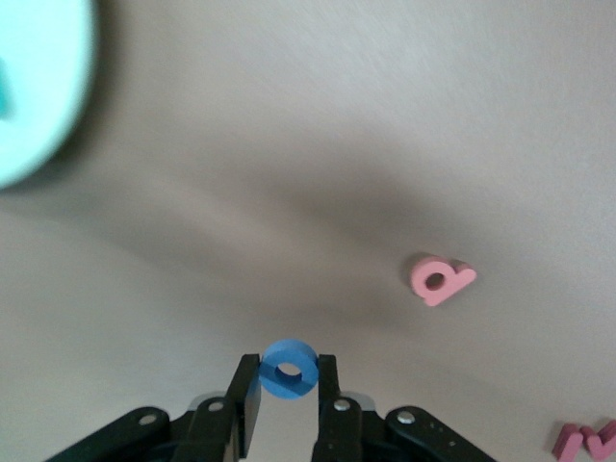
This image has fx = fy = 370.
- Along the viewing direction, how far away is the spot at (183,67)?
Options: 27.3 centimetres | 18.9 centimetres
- 18.9 centimetres
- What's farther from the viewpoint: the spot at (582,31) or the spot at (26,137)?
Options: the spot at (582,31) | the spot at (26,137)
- the spot at (26,137)
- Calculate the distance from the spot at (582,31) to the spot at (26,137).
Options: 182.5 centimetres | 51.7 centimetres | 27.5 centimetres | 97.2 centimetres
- 27.5 centimetres
